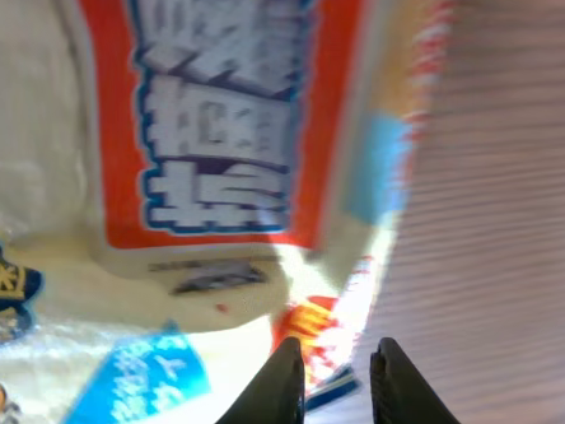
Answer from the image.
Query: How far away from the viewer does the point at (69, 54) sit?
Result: 10.6 cm.
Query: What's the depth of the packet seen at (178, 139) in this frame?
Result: 11.7 cm from the camera.
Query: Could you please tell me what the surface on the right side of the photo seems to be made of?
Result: It seems to be made of wood, or something with a wood-grain look.
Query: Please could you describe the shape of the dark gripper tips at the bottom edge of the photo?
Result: They are roughly triangular, narrowing to points at the top.
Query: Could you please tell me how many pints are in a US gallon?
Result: Eight pints
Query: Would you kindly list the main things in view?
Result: A colourful packet, a brownish surface, dark gripper tips
